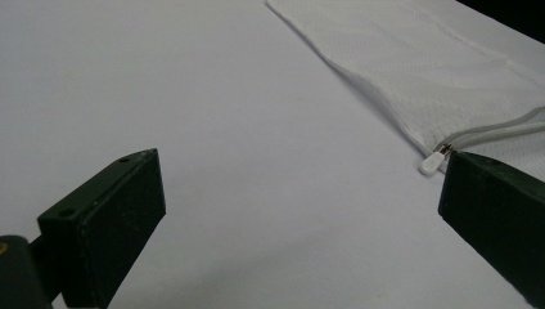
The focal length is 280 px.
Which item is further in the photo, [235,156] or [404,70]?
[404,70]

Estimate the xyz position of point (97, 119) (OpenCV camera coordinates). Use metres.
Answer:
(-0.121, -0.024, 0.190)

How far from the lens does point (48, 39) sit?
0.24 m

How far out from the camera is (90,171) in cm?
16.2

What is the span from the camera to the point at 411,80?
0.29 m

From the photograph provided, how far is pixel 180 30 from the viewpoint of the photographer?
0.29 meters

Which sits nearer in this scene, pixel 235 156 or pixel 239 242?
pixel 239 242

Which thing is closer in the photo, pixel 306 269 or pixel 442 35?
pixel 306 269

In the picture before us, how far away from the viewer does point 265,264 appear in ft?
0.46

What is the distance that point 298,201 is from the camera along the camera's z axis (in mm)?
171

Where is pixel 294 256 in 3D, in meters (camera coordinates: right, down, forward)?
(0.012, 0.054, 0.147)

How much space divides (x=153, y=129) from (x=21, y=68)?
0.407ft

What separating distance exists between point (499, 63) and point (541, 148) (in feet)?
0.63

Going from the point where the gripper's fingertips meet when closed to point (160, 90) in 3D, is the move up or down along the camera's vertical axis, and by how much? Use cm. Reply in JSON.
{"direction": "up", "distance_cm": 5.8}

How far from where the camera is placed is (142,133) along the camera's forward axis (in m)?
0.19

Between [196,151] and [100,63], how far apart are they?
0.13 metres

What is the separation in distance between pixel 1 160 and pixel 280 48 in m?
0.25

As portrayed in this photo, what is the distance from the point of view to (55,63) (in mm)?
224

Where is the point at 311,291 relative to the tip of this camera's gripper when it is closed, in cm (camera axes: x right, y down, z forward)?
(1.0, 6.0, 2.3)

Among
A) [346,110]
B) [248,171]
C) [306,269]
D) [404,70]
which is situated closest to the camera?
[306,269]

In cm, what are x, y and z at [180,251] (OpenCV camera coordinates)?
(-4.6, 4.8, 13.9)

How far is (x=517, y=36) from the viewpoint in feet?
1.56

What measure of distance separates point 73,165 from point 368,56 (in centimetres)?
30.0

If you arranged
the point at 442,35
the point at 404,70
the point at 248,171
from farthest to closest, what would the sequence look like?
1. the point at 442,35
2. the point at 404,70
3. the point at 248,171

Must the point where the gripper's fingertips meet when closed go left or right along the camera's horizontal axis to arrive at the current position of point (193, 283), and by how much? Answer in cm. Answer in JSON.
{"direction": "left", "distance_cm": 4.7}

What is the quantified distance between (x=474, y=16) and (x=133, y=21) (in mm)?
579

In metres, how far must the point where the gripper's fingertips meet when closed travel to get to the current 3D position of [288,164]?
0.08
